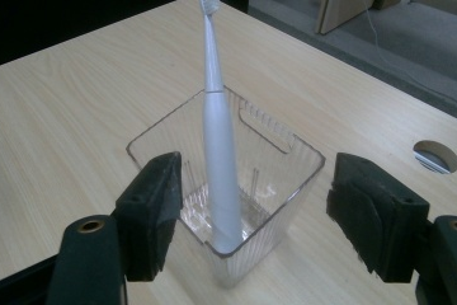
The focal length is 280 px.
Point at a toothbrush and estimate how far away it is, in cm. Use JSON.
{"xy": [225, 209], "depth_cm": 21.1}
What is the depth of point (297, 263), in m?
0.249
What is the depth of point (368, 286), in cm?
23.7
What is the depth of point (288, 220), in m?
0.208
